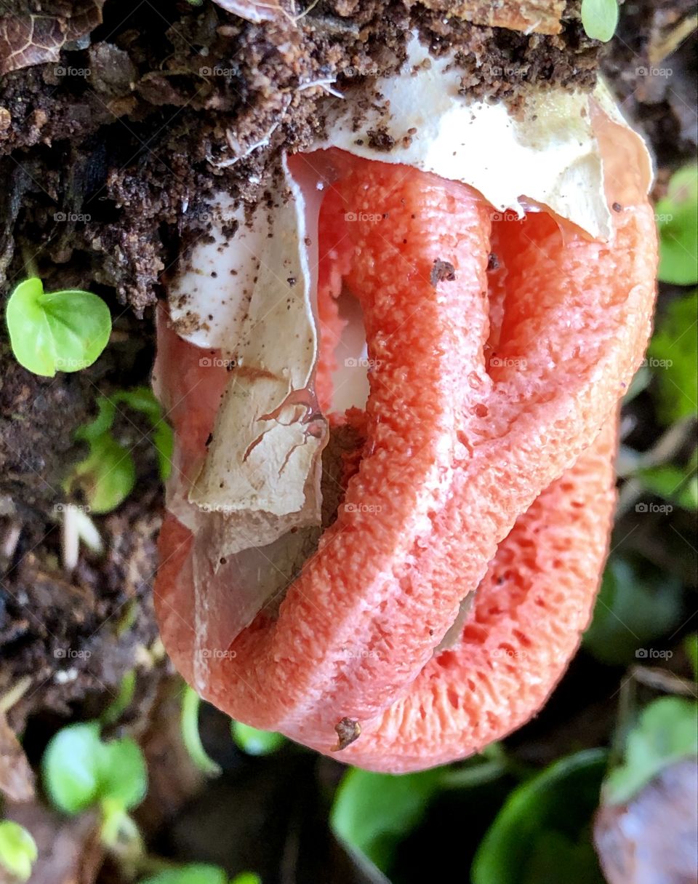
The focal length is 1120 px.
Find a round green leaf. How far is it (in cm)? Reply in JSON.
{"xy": [56, 328], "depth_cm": 8.1}
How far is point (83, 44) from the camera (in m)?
0.070
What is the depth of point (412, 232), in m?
0.073
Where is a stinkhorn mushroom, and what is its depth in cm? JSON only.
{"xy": [446, 439], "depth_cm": 7.2}
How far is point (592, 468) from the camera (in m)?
0.085
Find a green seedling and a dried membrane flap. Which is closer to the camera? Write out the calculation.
Green seedling: at (98, 781), depth ≈ 10.2 cm
Dried membrane flap: at (262, 382), depth ≈ 7.6 cm
Compare the depths: 7.6 < 10.2
Closer to the camera: dried membrane flap
